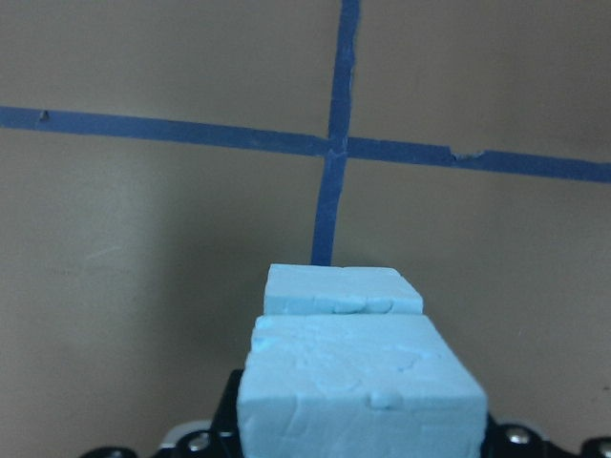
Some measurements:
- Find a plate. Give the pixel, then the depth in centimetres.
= not in this picture
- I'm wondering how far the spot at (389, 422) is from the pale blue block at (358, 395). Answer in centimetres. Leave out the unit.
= 1.0
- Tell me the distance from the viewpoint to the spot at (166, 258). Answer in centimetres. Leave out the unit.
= 21.8
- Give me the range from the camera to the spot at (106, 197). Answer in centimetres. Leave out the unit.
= 21.4
